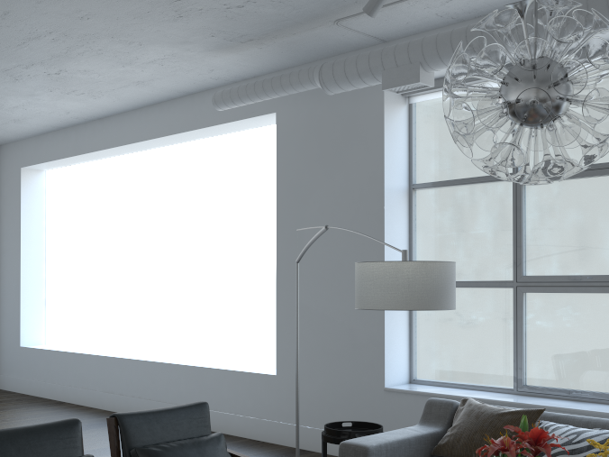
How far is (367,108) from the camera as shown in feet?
20.8

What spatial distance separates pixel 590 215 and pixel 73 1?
1533cm

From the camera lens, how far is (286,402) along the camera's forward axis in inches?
265

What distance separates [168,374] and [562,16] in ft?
20.6

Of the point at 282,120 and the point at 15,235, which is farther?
the point at 15,235

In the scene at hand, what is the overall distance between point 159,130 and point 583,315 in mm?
12555

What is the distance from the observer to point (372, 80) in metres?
5.48

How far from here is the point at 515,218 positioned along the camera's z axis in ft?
19.0

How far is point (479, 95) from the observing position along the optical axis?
2620 millimetres

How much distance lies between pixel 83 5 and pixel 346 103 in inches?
86.0

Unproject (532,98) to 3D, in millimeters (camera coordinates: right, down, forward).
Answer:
(629, -356, 2265)

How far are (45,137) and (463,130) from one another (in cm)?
819

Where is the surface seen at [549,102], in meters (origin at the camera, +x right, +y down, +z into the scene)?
(0.66, -0.34, 2.23)

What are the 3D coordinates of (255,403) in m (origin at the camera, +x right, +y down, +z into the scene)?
(-0.43, 1.55, 7.01)

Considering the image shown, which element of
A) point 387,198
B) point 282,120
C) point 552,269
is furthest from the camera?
point 552,269

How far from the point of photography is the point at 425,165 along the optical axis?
56.1 ft

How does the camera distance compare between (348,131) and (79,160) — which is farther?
(79,160)

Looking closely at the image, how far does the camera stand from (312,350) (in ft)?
21.6

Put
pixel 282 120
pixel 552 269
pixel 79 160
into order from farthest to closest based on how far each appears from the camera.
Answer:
pixel 552 269 → pixel 79 160 → pixel 282 120

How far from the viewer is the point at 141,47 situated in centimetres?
627

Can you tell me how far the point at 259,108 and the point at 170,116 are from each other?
1.28 meters

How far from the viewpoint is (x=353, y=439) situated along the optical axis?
169 inches

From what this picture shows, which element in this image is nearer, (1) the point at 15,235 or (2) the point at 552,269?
(1) the point at 15,235
